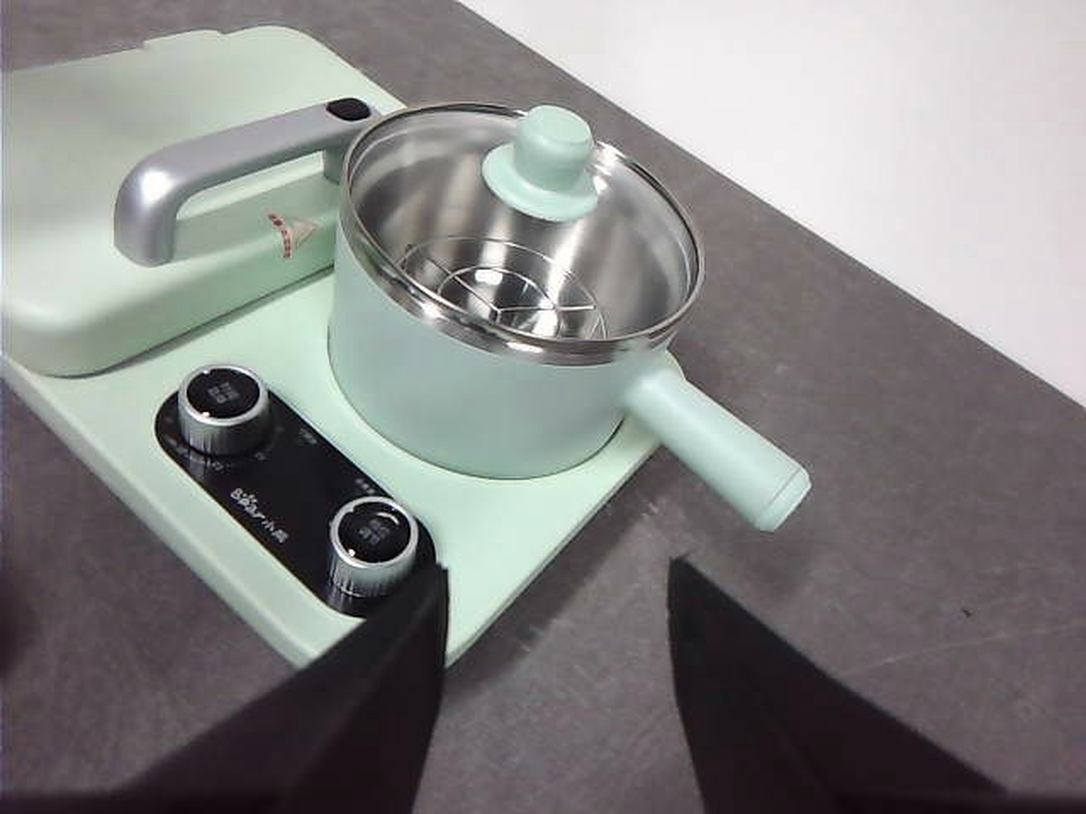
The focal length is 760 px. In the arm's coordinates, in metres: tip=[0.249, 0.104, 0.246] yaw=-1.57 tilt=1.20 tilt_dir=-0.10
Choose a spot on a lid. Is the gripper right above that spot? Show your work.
Lid: pixel (545, 189)
Spot straight below the gripper: below the picture
Offset right in the picture: about 0.006 m
Offset up in the picture: about 0.211 m
Picture right, in the arm's axes = (cos(yaw), sin(yaw)) = (cos(-1.57), sin(-1.57)) = (0.001, -1.000)
Picture up, in the arm's axes = (-sin(yaw), cos(yaw)) = (1.000, 0.001)
Move = offset right * picture right + offset up * picture up = 0.006 * (0.001, -1.000) + 0.211 * (1.000, 0.001) = (0.211, -0.006) m
Target = tip + move = (0.249, 0.104) + (0.211, -0.006) = (0.460, 0.098) m
Length of the move = sqrt(0.211^2 + (-0.006)^2) = 0.211 m
Lined up (within 0.02 m)? 0.211 >= 0.02, so no
